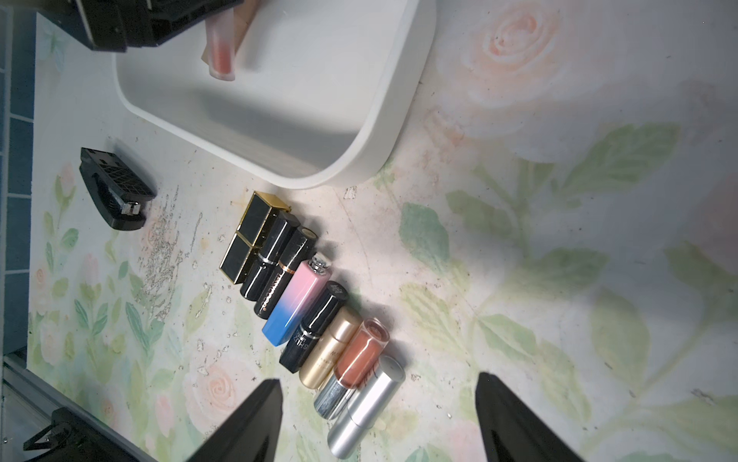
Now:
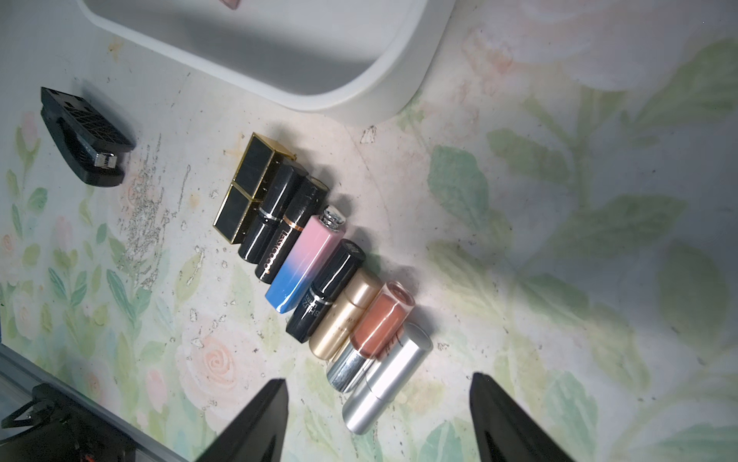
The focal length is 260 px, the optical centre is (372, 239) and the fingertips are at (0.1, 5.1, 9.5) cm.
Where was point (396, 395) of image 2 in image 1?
[374, 422]
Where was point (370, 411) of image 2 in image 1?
[351, 437]
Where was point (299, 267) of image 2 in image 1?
[291, 305]
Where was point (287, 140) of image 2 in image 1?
[283, 194]
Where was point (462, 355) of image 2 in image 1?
[432, 386]
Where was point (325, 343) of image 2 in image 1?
[312, 373]
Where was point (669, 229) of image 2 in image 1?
[596, 277]
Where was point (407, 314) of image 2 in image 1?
[382, 349]
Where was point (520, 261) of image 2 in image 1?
[477, 303]
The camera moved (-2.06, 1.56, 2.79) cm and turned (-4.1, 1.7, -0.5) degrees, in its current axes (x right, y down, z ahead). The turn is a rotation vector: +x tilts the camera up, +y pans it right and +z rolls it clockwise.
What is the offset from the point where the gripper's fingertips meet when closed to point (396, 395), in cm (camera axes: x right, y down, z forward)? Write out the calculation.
Same point in image 1: (374, 422)
Lens distortion: small
With the camera's turn undone = (374, 422) rotated by (4.1, -1.7, 0.5) degrees = (365, 395)
Shift in x = 365 - 396 = -31 px
Pixels from centre = 365 - 372 = -7 px
Depth = (focal length * move right - pixels from centre * move ahead) / shift = (260 * (-2.06) - (-7) * 2.79) / (-31) = (-535.6 - (-19.53)) / (-31) = -516.07 / (-31) = 16.6 cm
Right of the camera: about 1.5 cm
Down from the camera: about 9.3 cm
From the fingertips = (right, down, depth) - fingertips = (1.5, 9.3, 16.6) - (0.1, 5.1, 9.5) = (1.4, 4.2, 7.1) cm
Between the fingers? no
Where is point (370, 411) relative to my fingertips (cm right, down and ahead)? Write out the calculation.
Same point in image 1: (351, 437)
Lens distortion: small
With the camera's turn undone = (351, 437) rotated by (4.1, -1.7, 0.5) degrees = (343, 409)
Shift in x = 343 - 370 = -27 px
Pixels from centre = 343 - 372 = -29 px
Depth = (focal length * move right - pixels from centre * move ahead) / shift = (260 * (-2.06) - (-29) * 2.79) / (-27) = (-535.6 - (-80.91)) / (-27) = -454.69 / (-27) = 16.8 cm
Right of the camera: about -0.1 cm
Down from the camera: about 10.3 cm
From the fingertips = (right, down, depth) - fingertips = (-0.1, 10.3, 16.8) - (0.1, 5.1, 9.5) = (-0.2, 5.2, 7.3) cm
Between the fingers? no
